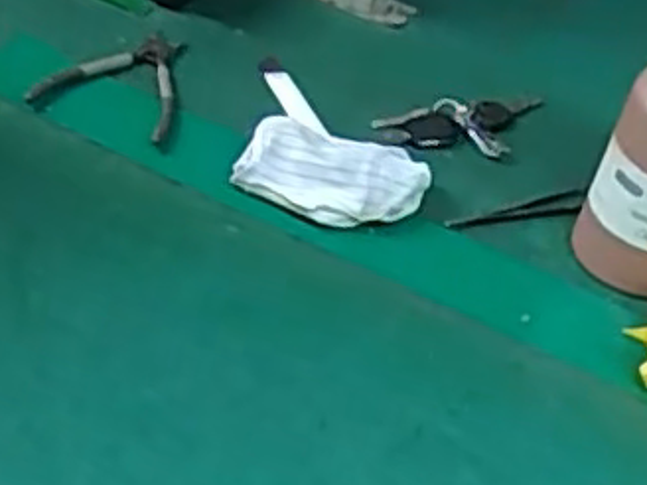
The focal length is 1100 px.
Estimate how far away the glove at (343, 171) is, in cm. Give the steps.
Edge pixels: (240, 154), (421, 205)
Physical size across the view ≈ 13.1 cm
Size in pixels = √((421 - 240)² + (205 - 154)²) = 188 px
Depth = focal length · physical size / size in pixels = 1100 · 13.1 / 188 = 76.6 cm
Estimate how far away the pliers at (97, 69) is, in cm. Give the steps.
Edge pixels: (23, 96), (167, 143)
Physical size across the view ≈ 11.5 cm
Size in pixels = √((167 - 23)² + (143 - 96)²) = 151 px
Depth = focal length · physical size / size in pixels = 1100 · 11.5 / 151 = 83.8 cm
